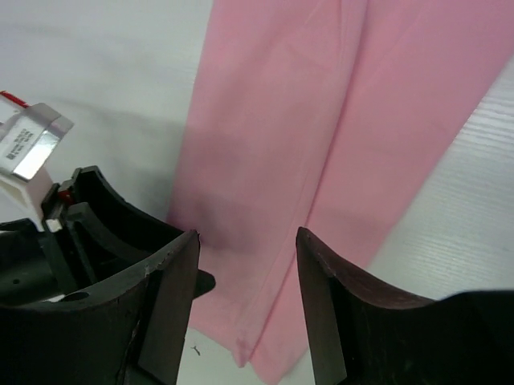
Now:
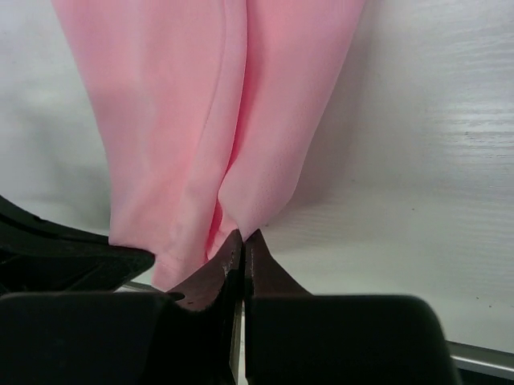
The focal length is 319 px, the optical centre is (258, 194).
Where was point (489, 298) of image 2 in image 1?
out of view
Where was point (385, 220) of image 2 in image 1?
out of view
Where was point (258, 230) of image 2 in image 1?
on the gripper
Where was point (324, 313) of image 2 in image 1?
on the gripper
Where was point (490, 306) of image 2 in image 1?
out of view
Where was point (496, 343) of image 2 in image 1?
out of view
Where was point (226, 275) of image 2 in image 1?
on the gripper
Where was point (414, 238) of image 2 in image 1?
out of view
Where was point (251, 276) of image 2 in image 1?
on the gripper
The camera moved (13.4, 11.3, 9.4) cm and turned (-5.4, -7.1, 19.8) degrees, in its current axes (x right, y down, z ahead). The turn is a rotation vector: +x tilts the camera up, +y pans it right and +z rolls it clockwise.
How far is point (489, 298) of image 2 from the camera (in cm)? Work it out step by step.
Same point in image 1: out of view, so can't triangulate
Depth by eye ≈ 18.1 cm
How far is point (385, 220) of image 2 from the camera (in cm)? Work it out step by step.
Same point in image 1: out of view, so can't triangulate
Depth by eye ≈ 18.6 cm
